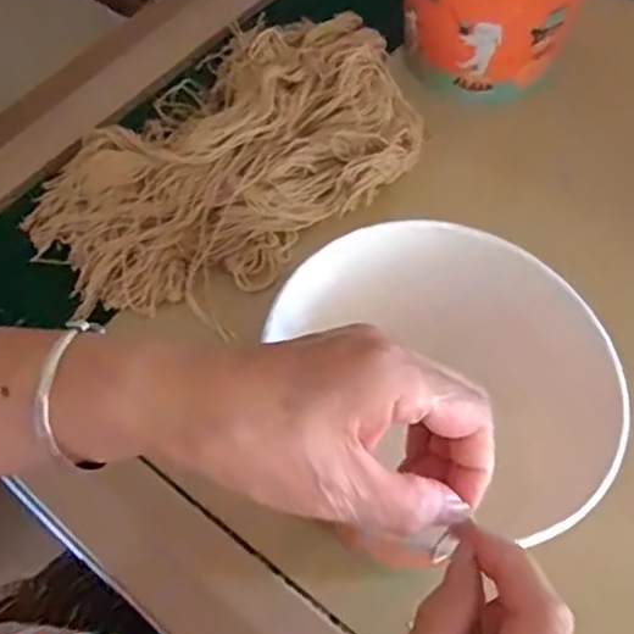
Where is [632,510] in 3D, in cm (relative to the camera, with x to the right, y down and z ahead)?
(19.4, 11.8, 46.1)

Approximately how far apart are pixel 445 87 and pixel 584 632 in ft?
1.43

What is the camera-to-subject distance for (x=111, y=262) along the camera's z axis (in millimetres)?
511

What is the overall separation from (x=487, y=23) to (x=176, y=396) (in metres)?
0.40

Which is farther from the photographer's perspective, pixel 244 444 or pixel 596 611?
pixel 596 611

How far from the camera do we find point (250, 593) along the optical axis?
47.8 cm

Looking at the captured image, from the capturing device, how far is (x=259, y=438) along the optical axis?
26.4 centimetres

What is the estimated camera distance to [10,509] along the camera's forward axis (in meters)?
0.61

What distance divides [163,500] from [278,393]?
246 mm

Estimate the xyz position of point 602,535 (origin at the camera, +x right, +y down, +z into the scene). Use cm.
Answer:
(17.6, 13.4, 46.3)

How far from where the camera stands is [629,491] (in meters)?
0.47

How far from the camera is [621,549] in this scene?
0.46 metres

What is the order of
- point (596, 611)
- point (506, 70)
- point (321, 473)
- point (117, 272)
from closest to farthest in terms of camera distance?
point (321, 473) < point (596, 611) < point (117, 272) < point (506, 70)

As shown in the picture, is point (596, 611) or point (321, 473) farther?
point (596, 611)

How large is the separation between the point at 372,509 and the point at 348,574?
179 millimetres

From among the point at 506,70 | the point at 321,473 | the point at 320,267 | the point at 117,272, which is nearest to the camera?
the point at 321,473

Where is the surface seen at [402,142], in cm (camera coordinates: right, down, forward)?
(6.5, -13.3, 54.9)

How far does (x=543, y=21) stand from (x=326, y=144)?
0.18m

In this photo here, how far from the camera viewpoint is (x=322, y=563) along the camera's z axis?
434mm

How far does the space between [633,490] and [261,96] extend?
14.40 inches

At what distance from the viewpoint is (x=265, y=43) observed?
1.831ft

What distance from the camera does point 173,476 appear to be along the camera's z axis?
44.7 cm

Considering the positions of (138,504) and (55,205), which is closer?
(138,504)
